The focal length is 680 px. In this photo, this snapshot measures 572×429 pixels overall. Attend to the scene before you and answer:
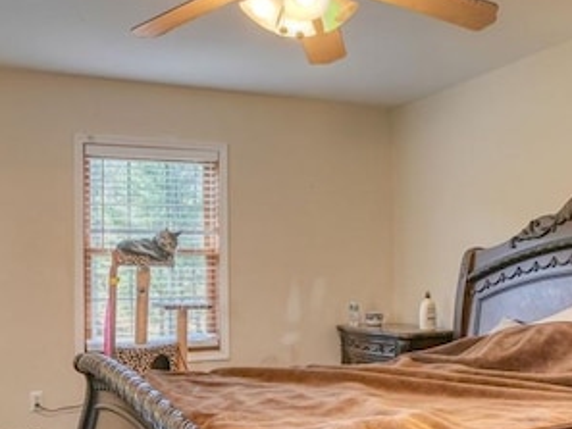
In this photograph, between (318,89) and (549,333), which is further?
(318,89)

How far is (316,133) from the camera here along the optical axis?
203 inches

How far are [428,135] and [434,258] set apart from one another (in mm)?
905

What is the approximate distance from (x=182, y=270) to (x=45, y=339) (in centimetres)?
101

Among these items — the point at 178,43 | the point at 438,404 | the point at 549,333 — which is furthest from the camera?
the point at 178,43

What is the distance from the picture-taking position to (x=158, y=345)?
14.5 ft

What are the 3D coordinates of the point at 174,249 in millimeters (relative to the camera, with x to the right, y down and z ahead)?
(-724, 230, 4418)

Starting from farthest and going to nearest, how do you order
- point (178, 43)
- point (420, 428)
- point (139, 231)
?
point (139, 231) > point (178, 43) > point (420, 428)

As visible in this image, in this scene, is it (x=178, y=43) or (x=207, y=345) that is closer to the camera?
(x=178, y=43)

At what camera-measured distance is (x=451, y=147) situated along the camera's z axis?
15.5ft

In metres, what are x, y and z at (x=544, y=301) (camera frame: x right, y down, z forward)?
(1.42, 0.48, 3.67)

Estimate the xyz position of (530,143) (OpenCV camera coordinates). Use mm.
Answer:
(1463, -422, 4026)

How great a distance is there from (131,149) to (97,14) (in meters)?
1.37

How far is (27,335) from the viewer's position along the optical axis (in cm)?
428

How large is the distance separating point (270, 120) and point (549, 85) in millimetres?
1986

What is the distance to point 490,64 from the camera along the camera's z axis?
4.20m

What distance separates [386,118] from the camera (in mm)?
5399

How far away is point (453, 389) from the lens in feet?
9.10

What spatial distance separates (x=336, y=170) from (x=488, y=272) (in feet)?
5.12

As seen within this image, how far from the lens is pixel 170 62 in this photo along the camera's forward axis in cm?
418

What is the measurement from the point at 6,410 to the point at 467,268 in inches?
119

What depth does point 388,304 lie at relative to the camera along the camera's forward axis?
5.29 meters

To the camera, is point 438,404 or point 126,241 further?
point 126,241
